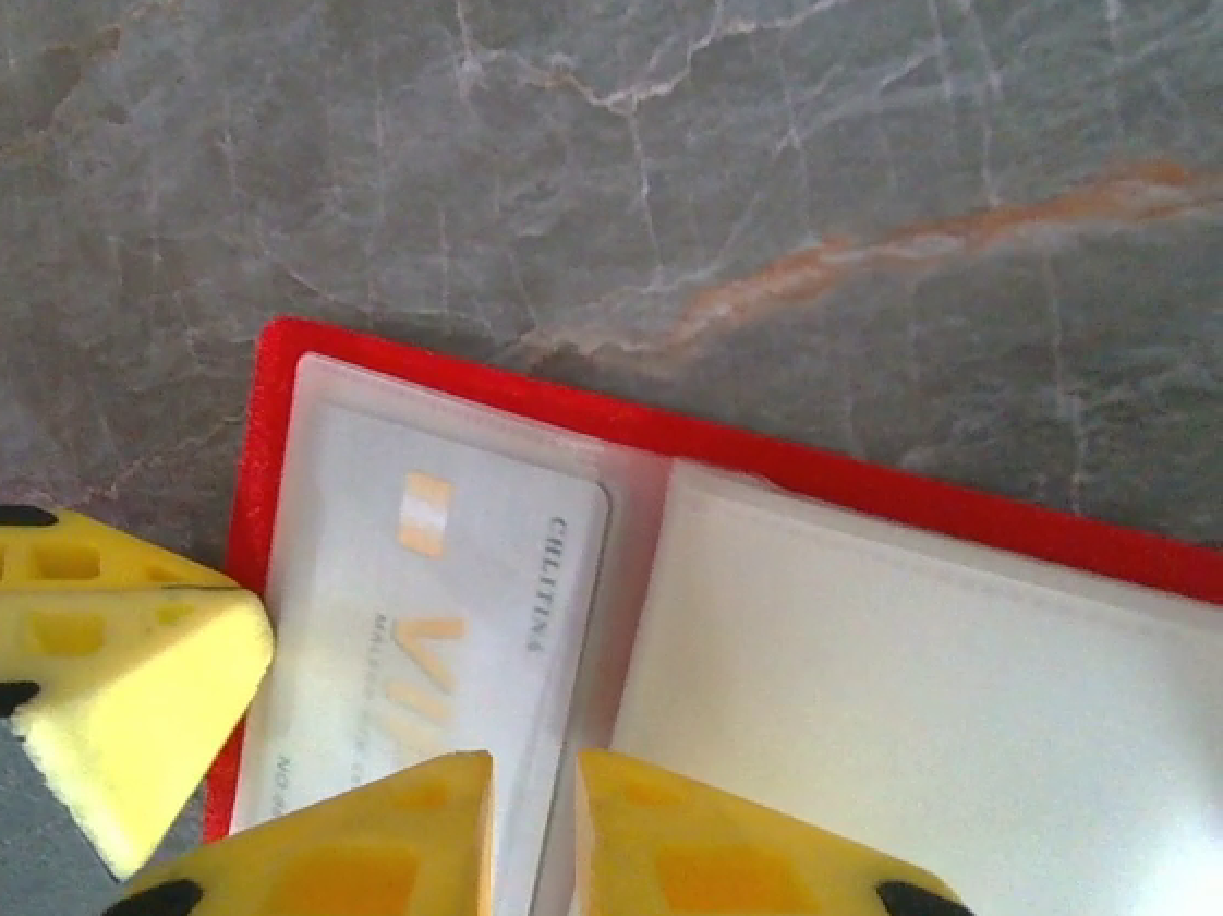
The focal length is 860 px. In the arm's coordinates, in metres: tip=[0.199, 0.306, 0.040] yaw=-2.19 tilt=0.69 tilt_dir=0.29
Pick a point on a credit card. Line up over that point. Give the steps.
Credit card: at (434, 559)
Going straight down, the gripper lands at: (606, 745)
Offset right in the picture ≈ -0.025 m
Offset up in the picture ≈ 0.021 m
Picture right, in the arm's axes = (cos(yaw), sin(yaw)) = (cos(-2.19), sin(-2.19)) = (-0.580, -0.814)
Picture up, in the arm's axes = (-sin(yaw), cos(yaw)) = (0.814, -0.580)
Move = offset right · picture right + offset up · picture up = -0.025 · (-0.580, -0.814) + 0.021 · (0.814, -0.580) = (0.032, 0.008) m
Target = tip + move = (0.199, 0.306) + (0.032, 0.008) = (0.231, 0.314) m
Distance to move = √(0.032² + 0.008²) = 0.033 m
Already lined up (within 0.02 m)? 0.033 ≥ 0.02, so no
